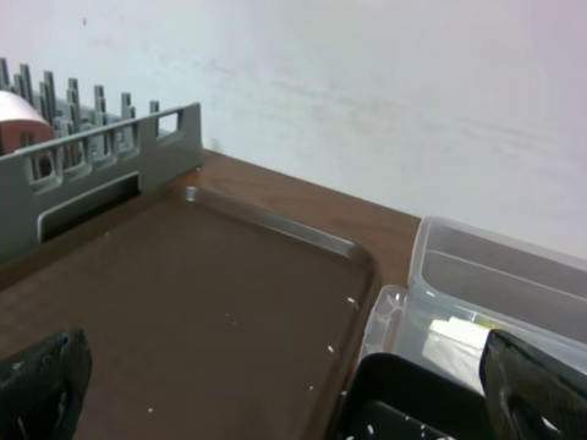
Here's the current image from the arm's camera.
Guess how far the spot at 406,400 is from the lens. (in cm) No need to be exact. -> 29 centimetres.
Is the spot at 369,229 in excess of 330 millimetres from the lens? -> Yep.
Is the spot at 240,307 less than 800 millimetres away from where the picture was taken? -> Yep.
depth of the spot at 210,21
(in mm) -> 615 millimetres.
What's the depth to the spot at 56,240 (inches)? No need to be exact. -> 15 inches.
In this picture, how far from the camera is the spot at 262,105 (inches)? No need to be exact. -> 25 inches.
